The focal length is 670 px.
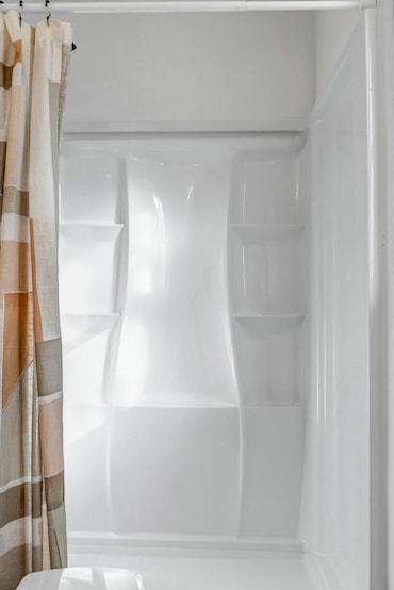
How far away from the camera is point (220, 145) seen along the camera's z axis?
2.94m

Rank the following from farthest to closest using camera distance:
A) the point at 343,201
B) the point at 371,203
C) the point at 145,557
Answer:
the point at 145,557 > the point at 343,201 > the point at 371,203

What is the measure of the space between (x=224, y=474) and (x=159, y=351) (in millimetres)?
593

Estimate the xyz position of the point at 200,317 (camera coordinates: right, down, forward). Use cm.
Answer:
(2, 10, 294)

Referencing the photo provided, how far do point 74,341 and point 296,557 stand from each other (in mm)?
1305

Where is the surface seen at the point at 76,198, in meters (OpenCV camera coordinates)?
(-0.53, -0.43, 2.98)

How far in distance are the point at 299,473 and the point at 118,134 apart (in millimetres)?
1656

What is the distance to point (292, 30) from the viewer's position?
9.65 ft

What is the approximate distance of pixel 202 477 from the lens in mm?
2883

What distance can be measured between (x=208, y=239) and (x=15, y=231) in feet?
4.41

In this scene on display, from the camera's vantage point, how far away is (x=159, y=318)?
2951 mm

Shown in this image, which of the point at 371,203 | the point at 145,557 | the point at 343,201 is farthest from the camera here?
the point at 145,557

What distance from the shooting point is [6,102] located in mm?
1773

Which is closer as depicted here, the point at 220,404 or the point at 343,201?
the point at 343,201

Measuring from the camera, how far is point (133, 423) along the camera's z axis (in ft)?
9.51

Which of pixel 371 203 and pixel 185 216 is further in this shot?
pixel 185 216

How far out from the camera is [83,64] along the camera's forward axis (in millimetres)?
2933

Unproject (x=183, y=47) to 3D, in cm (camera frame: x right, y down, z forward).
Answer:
(-6, -107, 293)

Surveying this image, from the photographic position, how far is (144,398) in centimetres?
292

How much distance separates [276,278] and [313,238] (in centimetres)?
27

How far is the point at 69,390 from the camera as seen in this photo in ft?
9.58

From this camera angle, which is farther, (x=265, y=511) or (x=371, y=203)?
(x=265, y=511)

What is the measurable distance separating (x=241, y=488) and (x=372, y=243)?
4.81 feet
